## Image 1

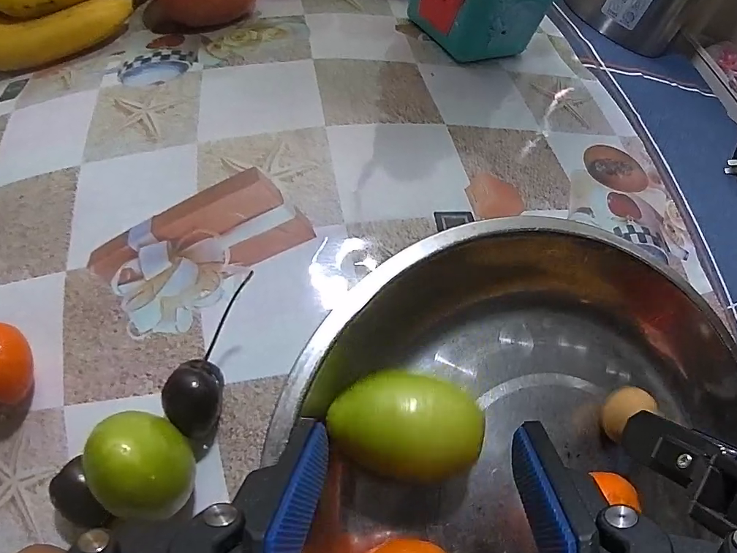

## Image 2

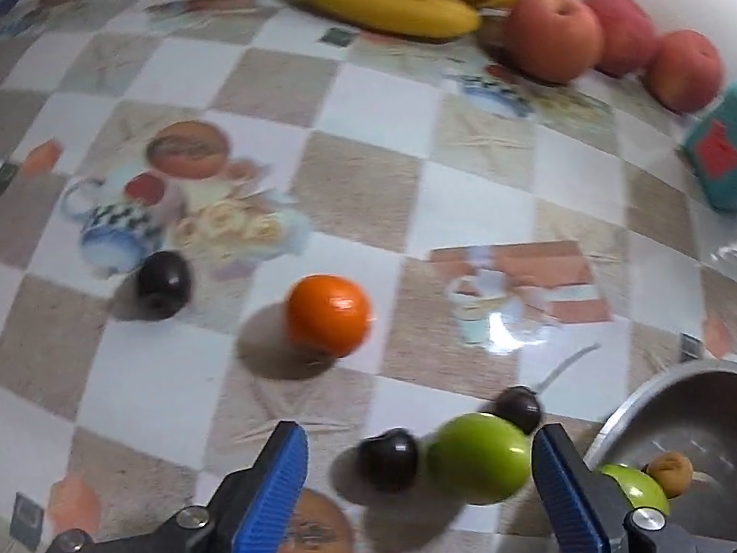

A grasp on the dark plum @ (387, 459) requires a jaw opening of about 0.03m.
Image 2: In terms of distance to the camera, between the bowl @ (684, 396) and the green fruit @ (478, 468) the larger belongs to the bowl.
